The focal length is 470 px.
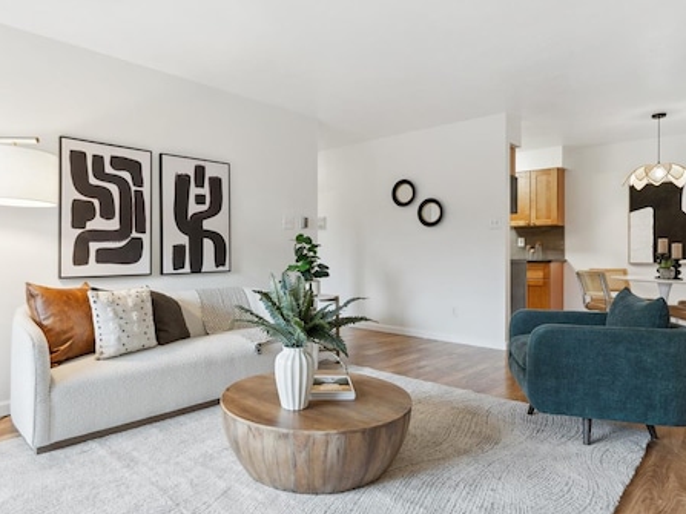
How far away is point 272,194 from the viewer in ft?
15.3

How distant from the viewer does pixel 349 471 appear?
1.95m

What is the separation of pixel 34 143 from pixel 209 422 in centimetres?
206

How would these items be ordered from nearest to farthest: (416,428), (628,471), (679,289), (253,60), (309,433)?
(309,433), (628,471), (416,428), (253,60), (679,289)

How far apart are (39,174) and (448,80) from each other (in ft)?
10.7

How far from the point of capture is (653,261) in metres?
6.21

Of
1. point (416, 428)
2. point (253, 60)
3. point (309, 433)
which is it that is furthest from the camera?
point (253, 60)

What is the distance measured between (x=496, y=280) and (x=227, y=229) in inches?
114

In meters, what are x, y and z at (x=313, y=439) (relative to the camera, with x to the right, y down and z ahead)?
(-0.12, 0.73, 1.86)

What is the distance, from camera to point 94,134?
3.31m

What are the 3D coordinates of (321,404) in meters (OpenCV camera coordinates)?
(-0.11, 0.69, 2.20)

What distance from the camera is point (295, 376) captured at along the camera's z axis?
207cm

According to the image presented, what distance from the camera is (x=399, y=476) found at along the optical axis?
2174mm

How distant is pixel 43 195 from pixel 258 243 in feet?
7.21

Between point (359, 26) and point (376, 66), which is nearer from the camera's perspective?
point (359, 26)

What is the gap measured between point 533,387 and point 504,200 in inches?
113

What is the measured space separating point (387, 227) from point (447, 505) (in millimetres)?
4409

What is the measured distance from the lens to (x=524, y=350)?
9.81ft

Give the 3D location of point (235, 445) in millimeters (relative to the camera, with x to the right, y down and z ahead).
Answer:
(-474, 824, 2009)

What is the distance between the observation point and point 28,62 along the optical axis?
2.98 meters

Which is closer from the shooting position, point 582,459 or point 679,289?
point 582,459

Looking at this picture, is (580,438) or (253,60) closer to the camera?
(580,438)

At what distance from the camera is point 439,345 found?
5283mm
